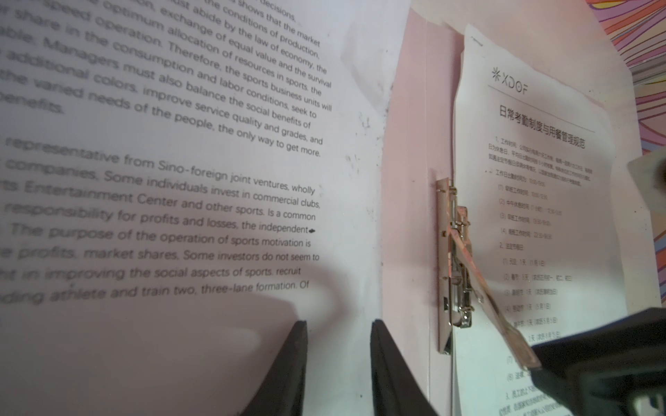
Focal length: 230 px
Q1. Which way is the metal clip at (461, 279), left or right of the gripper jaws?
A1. right

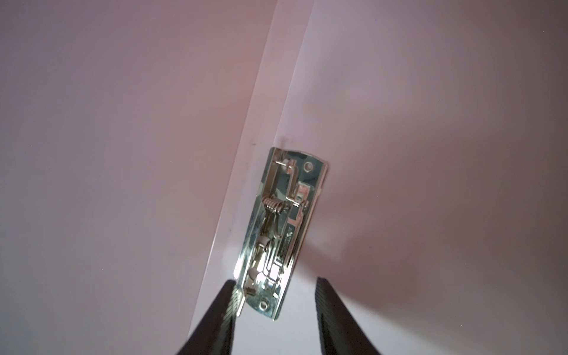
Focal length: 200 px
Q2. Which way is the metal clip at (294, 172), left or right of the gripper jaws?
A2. right

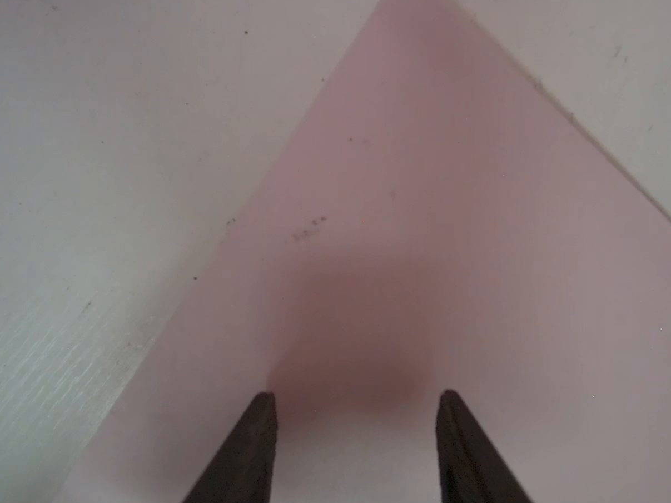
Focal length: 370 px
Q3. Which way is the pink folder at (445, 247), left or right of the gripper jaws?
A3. right

